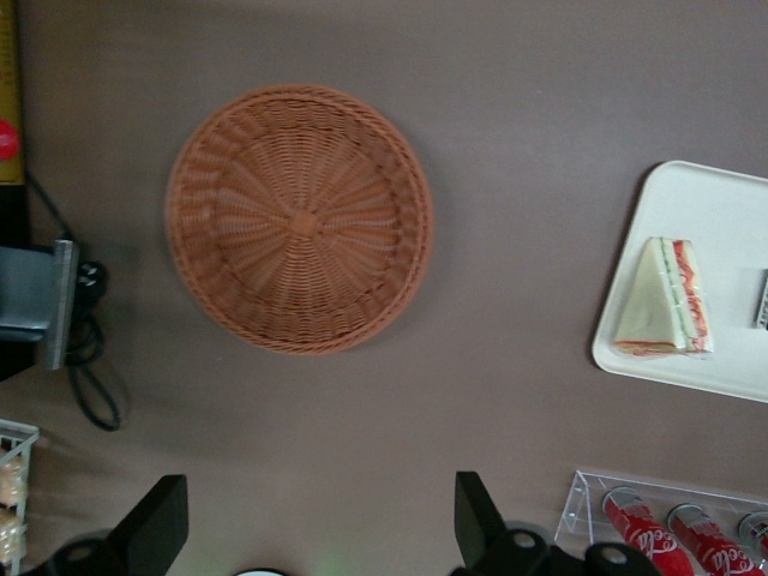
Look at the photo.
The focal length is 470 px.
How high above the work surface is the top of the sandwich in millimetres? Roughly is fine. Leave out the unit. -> 98
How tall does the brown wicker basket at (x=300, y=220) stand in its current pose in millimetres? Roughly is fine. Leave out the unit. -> 53
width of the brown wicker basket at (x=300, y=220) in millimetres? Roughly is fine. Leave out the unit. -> 289
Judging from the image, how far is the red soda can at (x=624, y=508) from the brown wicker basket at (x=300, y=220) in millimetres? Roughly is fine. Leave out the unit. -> 559
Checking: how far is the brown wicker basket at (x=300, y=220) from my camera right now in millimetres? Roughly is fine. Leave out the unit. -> 546
